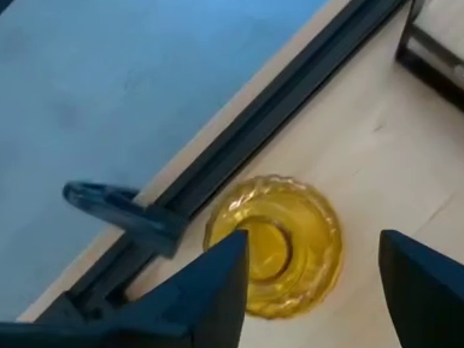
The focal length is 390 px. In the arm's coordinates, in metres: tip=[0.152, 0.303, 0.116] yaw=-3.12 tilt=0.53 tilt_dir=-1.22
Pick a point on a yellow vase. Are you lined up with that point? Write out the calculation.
Yellow vase: at (275, 207)
Going straight down, the gripper lands at: (324, 243)
Gap right in the image ≈ -0.017 m
Gap up in the image ≈ 0.013 m
Image right, in the arm's axes = (cos(yaw), sin(yaw)) = (cos(-3.12), sin(-3.12)) = (-1.000, -0.022)
Image up, in the arm's axes = (-sin(yaw), cos(yaw)) = (0.022, -1.000)
Move = gap right * image right + gap up * image up = -0.017 * (-1.000, -0.022) + 0.013 * (0.022, -1.000) = (0.017, -0.013) m
Goal = tip + move = (0.152, 0.303) + (0.017, -0.013) = (0.169, 0.290) m
Distance to move = sqrt(0.017^2 + (-0.013)^2) = 0.021 m
Lined up (within 0.02 m)? 0.021 >= 0.02, so no
